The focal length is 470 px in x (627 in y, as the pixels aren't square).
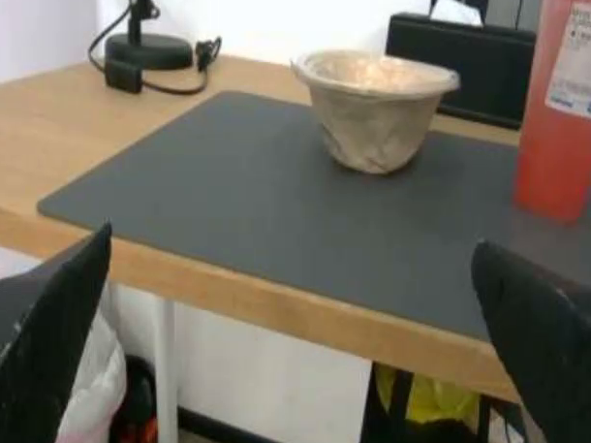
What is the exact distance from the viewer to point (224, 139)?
0.493 meters

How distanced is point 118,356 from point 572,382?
0.966 meters

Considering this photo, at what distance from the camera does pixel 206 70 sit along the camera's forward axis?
2.566 feet

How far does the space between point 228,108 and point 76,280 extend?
502mm

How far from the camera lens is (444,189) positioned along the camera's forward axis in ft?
1.494

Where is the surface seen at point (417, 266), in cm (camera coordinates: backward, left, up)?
(-33.2, -8.3, -2.3)

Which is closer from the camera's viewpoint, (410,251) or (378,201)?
(410,251)

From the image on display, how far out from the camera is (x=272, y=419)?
1169mm

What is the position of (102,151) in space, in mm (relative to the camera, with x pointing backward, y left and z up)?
(-431, 182, 49)

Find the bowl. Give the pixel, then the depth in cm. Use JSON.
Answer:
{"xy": [375, 111], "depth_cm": 40.6}

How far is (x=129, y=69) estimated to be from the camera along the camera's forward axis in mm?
600

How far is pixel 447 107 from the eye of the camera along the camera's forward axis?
2.322ft

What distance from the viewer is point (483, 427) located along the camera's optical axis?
3.945ft

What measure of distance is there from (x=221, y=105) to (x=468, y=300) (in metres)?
0.386

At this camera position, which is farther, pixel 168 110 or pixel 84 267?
pixel 168 110

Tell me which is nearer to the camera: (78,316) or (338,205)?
(78,316)

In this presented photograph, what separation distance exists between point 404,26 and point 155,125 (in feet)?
1.265

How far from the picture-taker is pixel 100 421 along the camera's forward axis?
2.865ft
